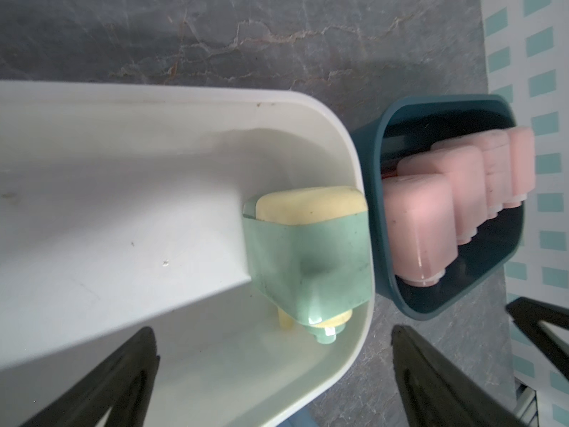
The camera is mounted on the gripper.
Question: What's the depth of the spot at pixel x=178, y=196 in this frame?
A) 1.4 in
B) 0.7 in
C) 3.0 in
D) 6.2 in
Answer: D) 6.2 in

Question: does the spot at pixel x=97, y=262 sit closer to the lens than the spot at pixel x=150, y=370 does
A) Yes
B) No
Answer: B) No

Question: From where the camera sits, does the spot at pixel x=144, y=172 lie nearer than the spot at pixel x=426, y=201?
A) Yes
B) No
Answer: A) Yes

